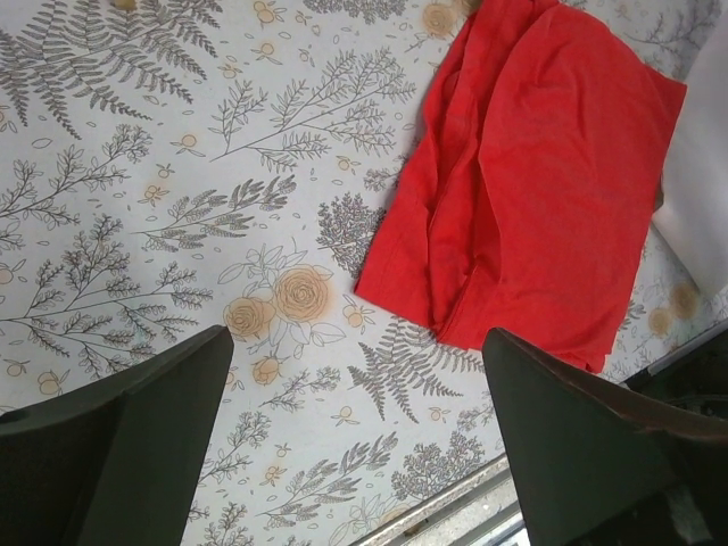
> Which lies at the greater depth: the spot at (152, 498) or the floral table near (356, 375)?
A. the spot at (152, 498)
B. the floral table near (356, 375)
B. the floral table near (356, 375)
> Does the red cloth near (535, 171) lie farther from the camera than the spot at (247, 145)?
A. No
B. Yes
B. Yes
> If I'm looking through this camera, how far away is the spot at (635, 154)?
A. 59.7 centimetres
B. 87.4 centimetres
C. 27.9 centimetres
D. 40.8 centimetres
D. 40.8 centimetres
